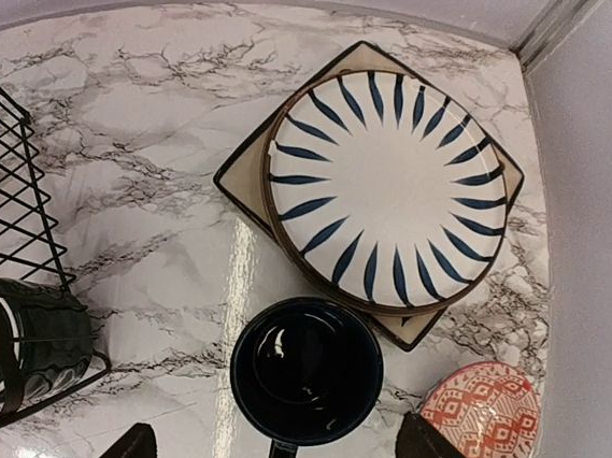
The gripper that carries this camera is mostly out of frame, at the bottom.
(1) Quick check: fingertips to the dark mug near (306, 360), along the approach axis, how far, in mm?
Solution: Something like 155 millimetres.
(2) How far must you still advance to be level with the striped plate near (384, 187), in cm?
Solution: It's 21.2 centimetres.
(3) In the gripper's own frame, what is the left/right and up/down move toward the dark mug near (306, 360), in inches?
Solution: The sideways and vertical offset from the gripper's axis to the dark mug near (306, 360) is 1.1 inches to the right and 4.3 inches down.
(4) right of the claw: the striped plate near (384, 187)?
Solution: yep
